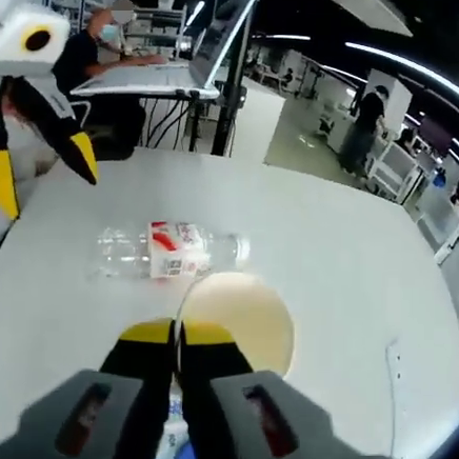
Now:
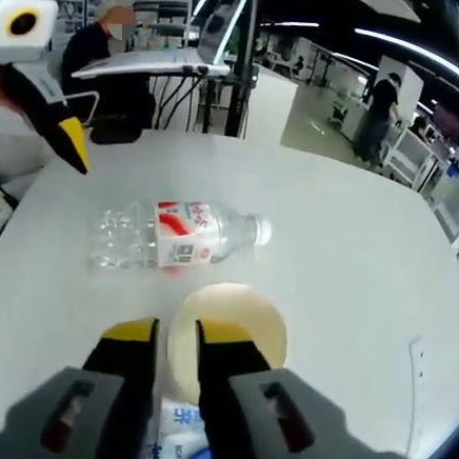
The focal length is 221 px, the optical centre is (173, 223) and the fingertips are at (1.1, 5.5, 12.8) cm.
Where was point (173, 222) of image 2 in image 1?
[164, 240]
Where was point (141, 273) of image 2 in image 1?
[136, 283]
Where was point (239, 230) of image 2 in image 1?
[221, 247]
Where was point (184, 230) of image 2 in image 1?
[174, 246]
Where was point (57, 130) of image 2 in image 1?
[68, 143]
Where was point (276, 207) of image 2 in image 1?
[262, 223]
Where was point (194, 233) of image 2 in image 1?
[182, 249]
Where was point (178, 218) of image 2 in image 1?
[168, 236]
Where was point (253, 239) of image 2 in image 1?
[234, 255]
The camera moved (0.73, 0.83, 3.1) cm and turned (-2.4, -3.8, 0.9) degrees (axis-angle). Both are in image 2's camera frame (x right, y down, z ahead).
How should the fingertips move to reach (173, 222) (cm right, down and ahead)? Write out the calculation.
In image 1: (164, 240)
Lens distortion: small
With the camera's turn undone = (164, 240) rotated by (2.4, 3.8, -0.9) degrees = (179, 231)
Disparity in y = 231 − 222 = 9 px, too small to triangulate
Depth ≈ 18.5 cm
Right of the camera = (x − centre x) × depth / focal length = (173 − 173) × 18.5 / 221 = 0.0 cm
Down from the camera = (y − centre y) × depth / focal length = (222 − 223) × 18.5 / 221 = -0.1 cm
From the fingertips = (right, down, depth) − fingertips = (0.0, -0.1, 18.5) − (1.1, 5.5, 12.8) = (-1.1, -5.6, 5.7) cm
Between the fingers? no
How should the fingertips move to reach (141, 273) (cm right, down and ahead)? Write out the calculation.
In image 1: (136, 283)
Lens distortion: small
With the camera's turn undone = (136, 283) rotated by (2.4, 3.8, -0.9) degrees = (152, 273)
Disparity in x = 152 − 141 = 11 px
Pixels from centre = 152 − 173 = -21 px
Depth = (focal length × move right − pixels from centre × move ahead) / disparity = (221 × 0.73 − (-21) × 3.1) / 11 = (161.33 − (-65.1)) / 11 = 226.43 / 11 = 20.6 cm
Right of the camera ≈ -3.0 cm
Down from the camera ≈ 4.8 cm
From the fingertips = (right, down, depth) − fingertips = (-3.0, 4.8, 20.6) − (1.1, 5.5, 12.8) = (-4.1, -0.7, 7.8) cm
Between the fingers? no
